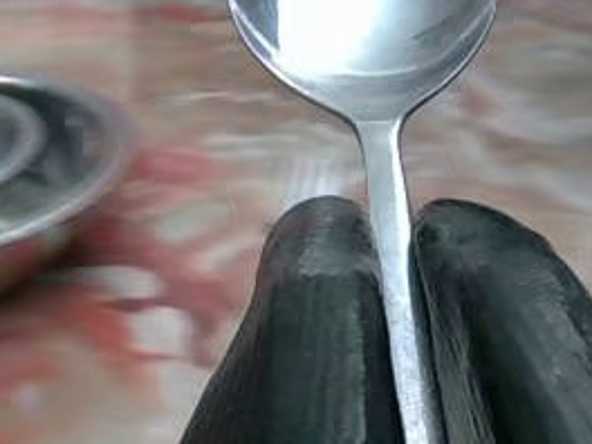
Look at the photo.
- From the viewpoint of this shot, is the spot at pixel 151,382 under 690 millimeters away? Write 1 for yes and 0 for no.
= 1
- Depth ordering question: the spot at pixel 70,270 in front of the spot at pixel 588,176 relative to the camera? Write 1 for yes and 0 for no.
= 1
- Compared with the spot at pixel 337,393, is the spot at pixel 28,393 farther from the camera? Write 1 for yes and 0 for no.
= 1
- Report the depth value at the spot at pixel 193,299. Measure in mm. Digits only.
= 324
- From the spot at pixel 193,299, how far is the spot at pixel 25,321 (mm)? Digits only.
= 58
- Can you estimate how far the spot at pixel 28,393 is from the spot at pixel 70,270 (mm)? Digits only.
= 68
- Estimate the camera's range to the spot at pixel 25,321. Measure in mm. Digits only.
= 306
